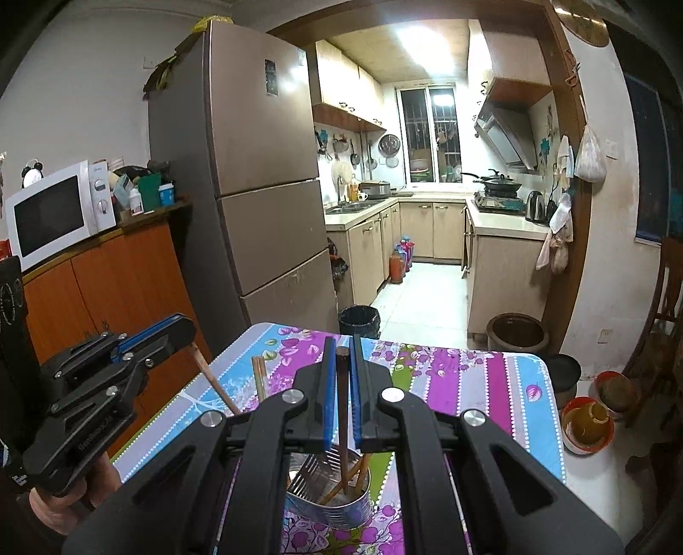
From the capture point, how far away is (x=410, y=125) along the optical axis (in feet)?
9.356

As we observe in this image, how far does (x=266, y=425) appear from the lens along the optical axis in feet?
0.207

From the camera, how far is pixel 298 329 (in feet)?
2.253

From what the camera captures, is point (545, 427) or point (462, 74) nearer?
point (545, 427)

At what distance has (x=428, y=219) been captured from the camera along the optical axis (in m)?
2.760

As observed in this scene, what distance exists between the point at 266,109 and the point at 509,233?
1332mm

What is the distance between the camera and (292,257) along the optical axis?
41.56 inches

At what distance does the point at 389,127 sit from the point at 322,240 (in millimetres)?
2501

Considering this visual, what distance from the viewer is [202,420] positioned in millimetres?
60

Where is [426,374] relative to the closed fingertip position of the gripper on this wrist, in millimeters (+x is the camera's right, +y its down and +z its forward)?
(166, 149, 356)

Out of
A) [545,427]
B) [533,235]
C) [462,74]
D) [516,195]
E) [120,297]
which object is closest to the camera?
[545,427]

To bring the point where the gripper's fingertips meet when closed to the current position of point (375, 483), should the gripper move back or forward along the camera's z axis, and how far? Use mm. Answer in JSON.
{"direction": "forward", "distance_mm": 163}

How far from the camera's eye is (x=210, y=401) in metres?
0.459

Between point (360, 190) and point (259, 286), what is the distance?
7.288ft

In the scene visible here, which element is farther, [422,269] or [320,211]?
[422,269]

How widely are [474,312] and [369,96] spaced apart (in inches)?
93.66

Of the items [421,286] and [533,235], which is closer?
[533,235]

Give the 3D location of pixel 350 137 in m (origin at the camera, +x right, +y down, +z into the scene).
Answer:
(0.090, -1.706, 2.760)

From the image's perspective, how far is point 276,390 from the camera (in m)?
0.487

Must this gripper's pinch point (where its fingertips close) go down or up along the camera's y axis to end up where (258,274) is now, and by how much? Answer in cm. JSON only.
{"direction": "up", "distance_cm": 6.5}

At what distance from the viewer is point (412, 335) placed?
179.5 cm

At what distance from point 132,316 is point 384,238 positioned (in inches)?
82.24

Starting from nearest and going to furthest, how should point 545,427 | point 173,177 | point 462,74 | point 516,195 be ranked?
point 545,427 < point 173,177 < point 516,195 < point 462,74

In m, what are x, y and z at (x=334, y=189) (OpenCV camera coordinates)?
(-0.090, -0.933, 2.531)

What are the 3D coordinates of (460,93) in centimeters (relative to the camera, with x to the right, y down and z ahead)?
(145.3, -234.0, 237.3)

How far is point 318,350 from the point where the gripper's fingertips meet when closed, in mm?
489

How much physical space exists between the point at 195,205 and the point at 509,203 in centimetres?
194.4
